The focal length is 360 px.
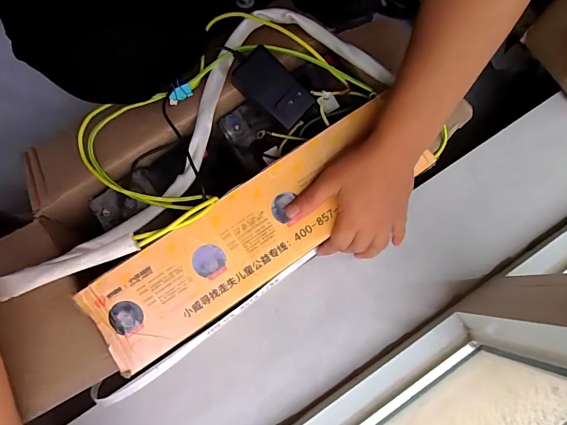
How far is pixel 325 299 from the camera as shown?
0.435 meters

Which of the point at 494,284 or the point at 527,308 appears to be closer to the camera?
the point at 527,308

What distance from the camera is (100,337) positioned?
0.350 metres

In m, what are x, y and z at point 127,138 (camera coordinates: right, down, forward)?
(-0.171, -0.081, 0.397)

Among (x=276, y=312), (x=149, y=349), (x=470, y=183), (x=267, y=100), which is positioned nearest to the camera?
(x=149, y=349)

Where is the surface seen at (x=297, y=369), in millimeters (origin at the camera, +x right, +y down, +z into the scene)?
(16, 179, 413)

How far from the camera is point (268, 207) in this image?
0.368 m

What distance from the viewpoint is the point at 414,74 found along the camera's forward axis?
1.025 feet

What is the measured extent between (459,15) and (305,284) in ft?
1.014

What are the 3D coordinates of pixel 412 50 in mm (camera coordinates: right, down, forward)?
(113, -142, 319)

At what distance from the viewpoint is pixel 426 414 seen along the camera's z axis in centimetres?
43.3

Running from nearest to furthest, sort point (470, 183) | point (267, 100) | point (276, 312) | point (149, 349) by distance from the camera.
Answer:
1. point (149, 349)
2. point (267, 100)
3. point (276, 312)
4. point (470, 183)

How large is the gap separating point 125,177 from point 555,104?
1.821ft

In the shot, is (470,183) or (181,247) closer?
(181,247)

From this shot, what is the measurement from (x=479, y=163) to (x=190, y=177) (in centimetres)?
36.9

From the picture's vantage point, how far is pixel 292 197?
0.372 meters

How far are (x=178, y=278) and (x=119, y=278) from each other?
2.13 inches

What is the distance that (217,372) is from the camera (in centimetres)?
42.1

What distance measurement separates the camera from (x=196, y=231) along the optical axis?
359mm

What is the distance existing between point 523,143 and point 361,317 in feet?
1.027

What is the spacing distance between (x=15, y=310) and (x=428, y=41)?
0.430 meters

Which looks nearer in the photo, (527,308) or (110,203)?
(527,308)

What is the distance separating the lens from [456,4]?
0.288 meters
